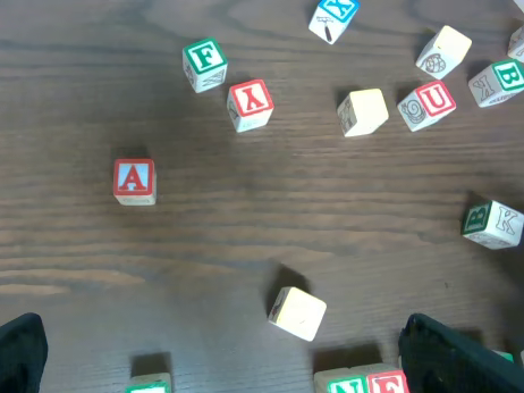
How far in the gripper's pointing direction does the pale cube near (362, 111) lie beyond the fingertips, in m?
Around 0.25 m
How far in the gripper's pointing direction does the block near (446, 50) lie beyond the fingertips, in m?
Around 0.30 m
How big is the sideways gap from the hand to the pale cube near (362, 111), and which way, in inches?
5 in right
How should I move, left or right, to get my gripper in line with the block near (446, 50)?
Right
